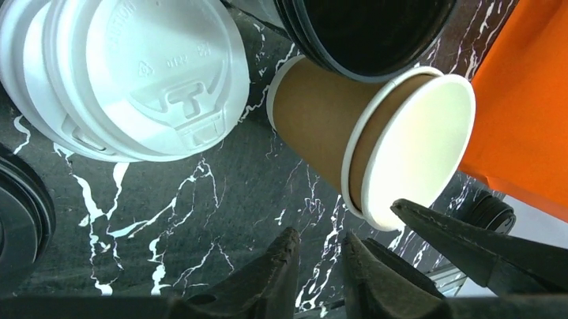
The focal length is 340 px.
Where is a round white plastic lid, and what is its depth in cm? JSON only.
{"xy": [168, 67], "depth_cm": 15.2}
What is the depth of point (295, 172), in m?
0.275
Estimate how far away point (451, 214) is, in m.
0.557
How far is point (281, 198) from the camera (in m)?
0.280
